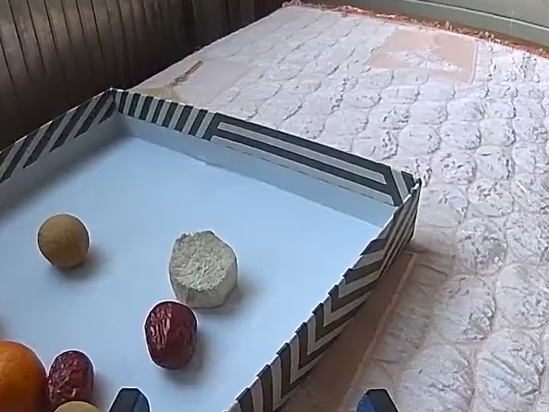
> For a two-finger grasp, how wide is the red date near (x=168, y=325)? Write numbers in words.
two centimetres
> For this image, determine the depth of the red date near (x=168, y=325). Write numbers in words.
nineteen centimetres
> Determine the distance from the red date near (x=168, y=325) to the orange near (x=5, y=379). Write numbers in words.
seven centimetres
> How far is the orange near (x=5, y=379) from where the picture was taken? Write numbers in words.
sixteen centimetres
